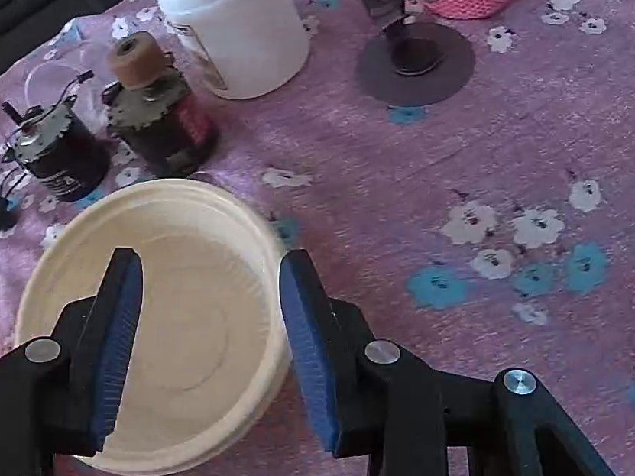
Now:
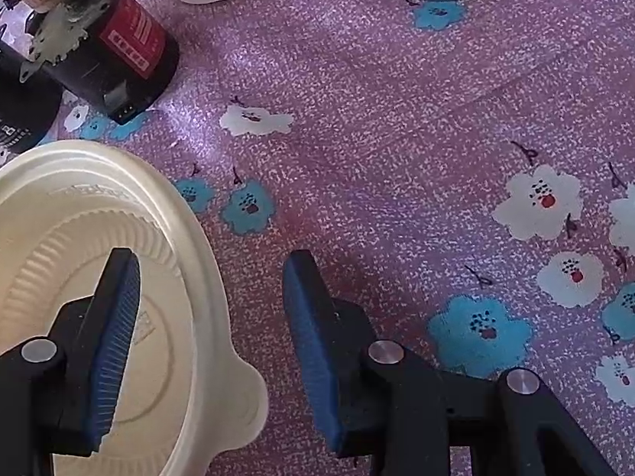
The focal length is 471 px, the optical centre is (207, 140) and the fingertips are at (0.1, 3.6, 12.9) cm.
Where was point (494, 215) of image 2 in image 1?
[441, 230]
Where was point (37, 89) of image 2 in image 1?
[91, 150]
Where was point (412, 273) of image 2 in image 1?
[391, 260]
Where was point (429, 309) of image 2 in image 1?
[405, 275]
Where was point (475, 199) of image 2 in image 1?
[429, 222]
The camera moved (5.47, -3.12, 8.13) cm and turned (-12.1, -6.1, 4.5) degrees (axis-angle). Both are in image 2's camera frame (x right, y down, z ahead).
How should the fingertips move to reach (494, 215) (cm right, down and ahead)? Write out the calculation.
In image 1: (441, 230)
Lens distortion: noticeable, but triangulation still works here
Corrected for the turn = (441, 230) rotated by (12.1, 6.1, -4.5) degrees = (506, 110)
Disparity in y = 110 - 215 = -105 px
Pixels from centre = 110 - 140 = -30 px
Depth = (focal length * move down - pixels from centre * move ahead) / disparity = (471 * (-3.12) - (-30) * 8.13) / (-105) = (-1469.52 - (-243.9)) / (-105) = -1225.62 / (-105) = 11.7 cm
Right of the camera: about 8.3 cm
Down from the camera: about 2.2 cm
Offset = (right, down, depth) - fingertips = (8.3, 2.2, 11.7) - (0.1, 3.6, 12.9) = (8.2, -1.4, -1.2) cm
Between the fingers? no
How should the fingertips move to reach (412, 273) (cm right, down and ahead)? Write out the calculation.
In image 1: (391, 260)
Lens distortion: noticeable, but triangulation still works here
Corrected for the turn = (391, 260) rotated by (12.1, 6.1, -4.5) degrees = (451, 144)
Disparity in y = 144 - 273 = -129 px
Pixels from centre = 144 - 140 = 4 px
Depth = (focal length * move down - pixels from centre * move ahead) / disparity = (471 * (-3.12) - 4 * 8.13) / (-129) = (-1469.52 - 32.52) / (-129) = -1502.04 / (-129) = 11.6 cm
Right of the camera: about 5.6 cm
Down from the camera: about 3.6 cm
Offset = (right, down, depth) - fingertips = (5.6, 3.6, 11.6) - (0.1, 3.6, 12.9) = (5.5, 0.0, -1.3) cm
Between the fingers? no
